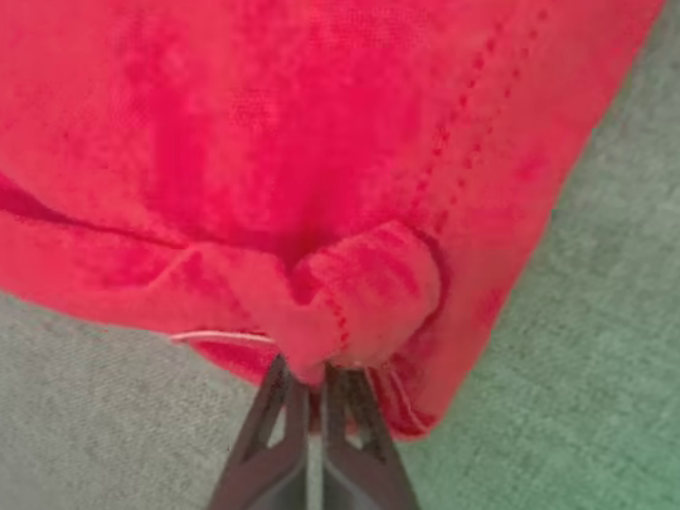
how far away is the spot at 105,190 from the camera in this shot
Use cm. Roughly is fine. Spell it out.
Thirteen centimetres.
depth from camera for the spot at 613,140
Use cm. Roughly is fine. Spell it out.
Nine centimetres.
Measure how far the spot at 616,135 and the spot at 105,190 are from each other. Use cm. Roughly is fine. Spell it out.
Ten centimetres.
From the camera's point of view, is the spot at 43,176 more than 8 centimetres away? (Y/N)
Y.
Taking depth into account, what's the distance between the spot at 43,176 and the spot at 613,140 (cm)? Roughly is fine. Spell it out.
Twelve centimetres.
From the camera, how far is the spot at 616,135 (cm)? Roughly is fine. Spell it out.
Nine centimetres.
